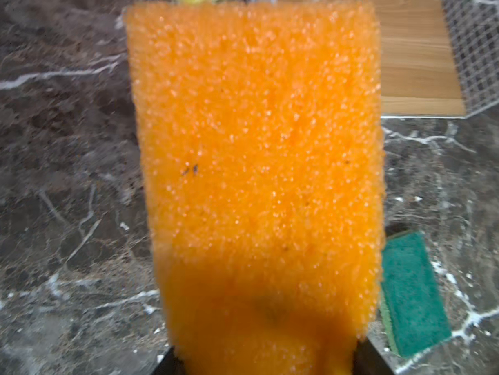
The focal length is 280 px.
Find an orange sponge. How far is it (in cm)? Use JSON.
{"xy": [256, 82], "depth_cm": 6.7}
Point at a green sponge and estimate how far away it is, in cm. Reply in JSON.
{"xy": [411, 302], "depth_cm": 30.8}
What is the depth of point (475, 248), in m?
0.366
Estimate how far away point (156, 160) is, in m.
0.065
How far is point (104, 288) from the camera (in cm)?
26.2
